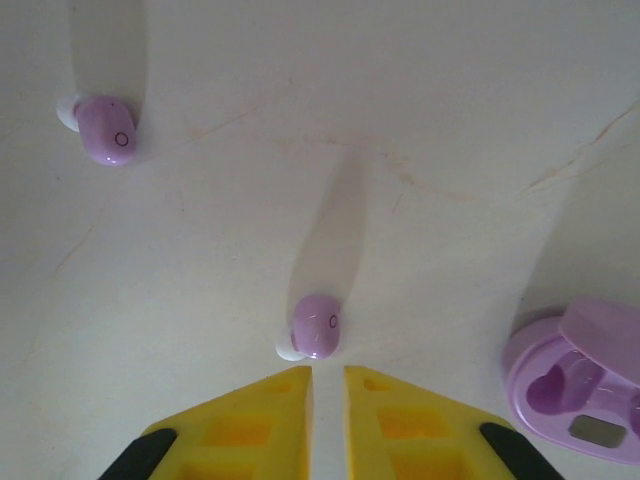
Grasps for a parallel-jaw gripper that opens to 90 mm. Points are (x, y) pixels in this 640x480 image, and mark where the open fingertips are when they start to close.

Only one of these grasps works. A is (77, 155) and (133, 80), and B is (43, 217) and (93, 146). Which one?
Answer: A

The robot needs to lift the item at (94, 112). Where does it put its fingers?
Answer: [[78, 168], [139, 70]]

